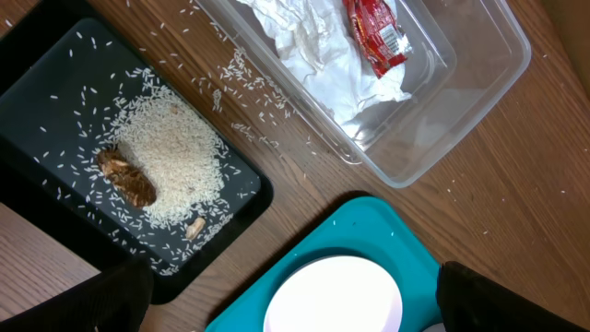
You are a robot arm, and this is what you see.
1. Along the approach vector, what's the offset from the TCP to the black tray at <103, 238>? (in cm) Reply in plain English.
To be level with the black tray at <103, 238>, the gripper must still advance 18.4 centimeters.
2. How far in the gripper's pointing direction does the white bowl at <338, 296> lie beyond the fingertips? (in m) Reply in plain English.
Along the tool axis, the white bowl at <338, 296> sits beyond the tool tip by 0.210 meters.
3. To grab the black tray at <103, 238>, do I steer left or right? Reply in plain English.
Horizontally, the black tray at <103, 238> is offset from the gripper to the left.
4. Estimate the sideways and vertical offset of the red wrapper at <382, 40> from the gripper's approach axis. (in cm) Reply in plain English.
The sideways and vertical offset from the gripper's axis to the red wrapper at <382, 40> is 9.2 centimeters right and 5.4 centimeters up.
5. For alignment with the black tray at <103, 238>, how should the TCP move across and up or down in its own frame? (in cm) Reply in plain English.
The alignment correction needed for the black tray at <103, 238> in the end effector's frame is 20.9 centimeters left and 13.9 centimeters down.
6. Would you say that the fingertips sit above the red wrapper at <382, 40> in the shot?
No.
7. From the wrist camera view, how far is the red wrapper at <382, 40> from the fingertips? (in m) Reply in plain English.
The straight-line distance between the gripper tips and the red wrapper at <382, 40> is 0.299 meters.
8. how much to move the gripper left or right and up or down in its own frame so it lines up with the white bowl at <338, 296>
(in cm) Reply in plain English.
The in-plane displacement from the gripper axis to the white bowl at <338, 296> amounts to 5.6 centimeters right and 25.6 centimeters down.
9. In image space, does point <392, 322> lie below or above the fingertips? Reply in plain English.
In the shot, point <392, 322> is below the fingertips.
